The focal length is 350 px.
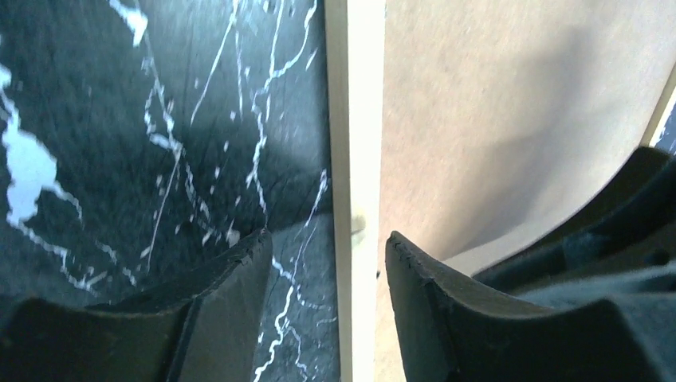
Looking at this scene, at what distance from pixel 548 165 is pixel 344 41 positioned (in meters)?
0.198

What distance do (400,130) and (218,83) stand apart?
8.2cm

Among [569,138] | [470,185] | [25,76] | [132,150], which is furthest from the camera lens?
[569,138]

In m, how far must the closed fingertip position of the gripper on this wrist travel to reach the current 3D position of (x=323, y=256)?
0.028

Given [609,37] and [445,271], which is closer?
[445,271]

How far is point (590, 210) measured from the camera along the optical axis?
18.9cm

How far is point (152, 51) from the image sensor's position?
0.101 metres

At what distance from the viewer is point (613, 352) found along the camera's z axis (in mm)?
34

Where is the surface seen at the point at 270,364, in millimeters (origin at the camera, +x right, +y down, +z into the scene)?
(-34, 94, 189)

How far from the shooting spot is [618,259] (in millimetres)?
161

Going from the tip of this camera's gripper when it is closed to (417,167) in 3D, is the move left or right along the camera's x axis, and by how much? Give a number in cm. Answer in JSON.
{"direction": "right", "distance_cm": 4.6}

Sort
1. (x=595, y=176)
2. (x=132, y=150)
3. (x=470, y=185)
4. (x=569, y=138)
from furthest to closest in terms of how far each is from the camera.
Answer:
(x=595, y=176) > (x=569, y=138) > (x=470, y=185) > (x=132, y=150)

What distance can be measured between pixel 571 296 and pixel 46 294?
0.729 ft

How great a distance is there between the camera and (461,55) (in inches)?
6.19

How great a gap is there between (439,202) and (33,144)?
0.178 m

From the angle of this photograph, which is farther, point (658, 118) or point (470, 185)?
point (658, 118)

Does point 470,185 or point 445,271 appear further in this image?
point 470,185

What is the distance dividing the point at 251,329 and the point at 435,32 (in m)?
0.138

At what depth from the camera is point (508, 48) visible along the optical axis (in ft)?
0.566

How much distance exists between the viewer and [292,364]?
199mm

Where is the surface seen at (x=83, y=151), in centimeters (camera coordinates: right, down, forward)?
(-7.5, -1.3, 10.3)

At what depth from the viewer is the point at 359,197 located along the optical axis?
0.156 metres

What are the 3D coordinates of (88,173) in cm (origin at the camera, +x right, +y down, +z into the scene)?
(-7.6, -0.6, 10.6)

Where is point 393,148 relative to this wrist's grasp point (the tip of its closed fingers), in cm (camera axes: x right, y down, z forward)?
(3.1, -3.9, 1.1)

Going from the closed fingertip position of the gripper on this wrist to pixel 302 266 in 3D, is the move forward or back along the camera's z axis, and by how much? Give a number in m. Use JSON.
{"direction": "forward", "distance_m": 0.020}

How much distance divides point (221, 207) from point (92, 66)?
61 mm

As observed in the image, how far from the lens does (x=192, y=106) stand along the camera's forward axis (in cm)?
11.3
